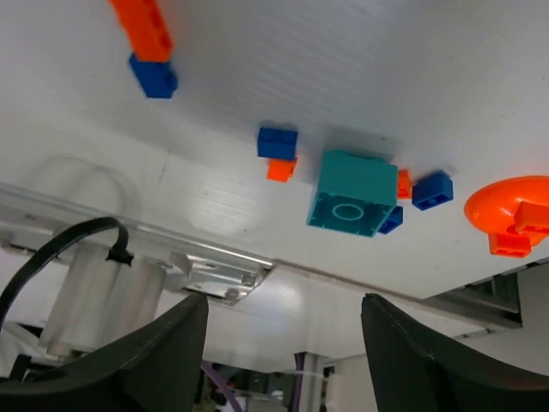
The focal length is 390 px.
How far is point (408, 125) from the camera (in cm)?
14.2
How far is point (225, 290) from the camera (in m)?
0.278
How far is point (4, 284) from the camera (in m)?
0.425
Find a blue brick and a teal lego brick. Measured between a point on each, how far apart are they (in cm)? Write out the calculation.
Blue brick: pixel (158, 78), depth ≈ 13.0 cm
Teal lego brick: pixel (356, 191), depth ≈ 14.9 cm
Difference across the image ≈ 7.9 cm
Depth difference = 14.9 − 13.0 = 1.9 cm
Straight-line distance = √(difference across the image² + depth difference²) = √(7.9² + 1.9²) = 8.1 cm
